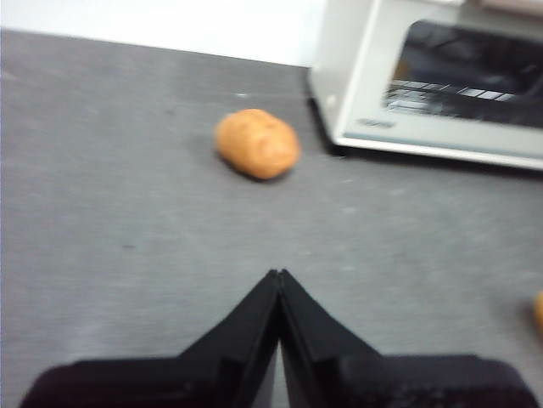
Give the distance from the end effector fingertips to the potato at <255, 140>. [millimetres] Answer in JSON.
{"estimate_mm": 250}

